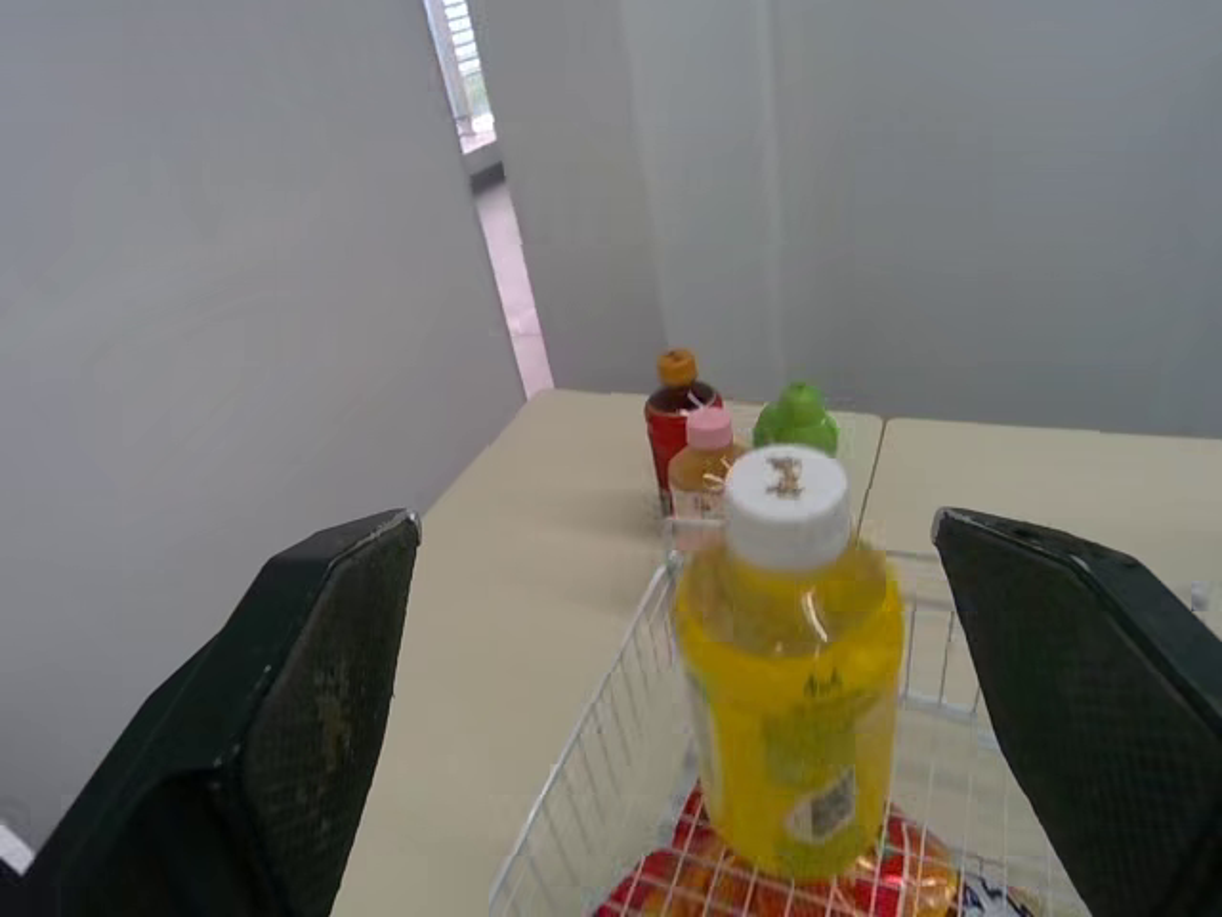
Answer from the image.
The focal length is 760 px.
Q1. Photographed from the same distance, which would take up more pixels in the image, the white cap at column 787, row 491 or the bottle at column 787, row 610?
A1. The bottle

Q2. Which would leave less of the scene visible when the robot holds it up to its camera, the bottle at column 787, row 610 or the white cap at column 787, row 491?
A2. The bottle

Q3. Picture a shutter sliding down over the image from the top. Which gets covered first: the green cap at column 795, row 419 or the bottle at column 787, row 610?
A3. The green cap

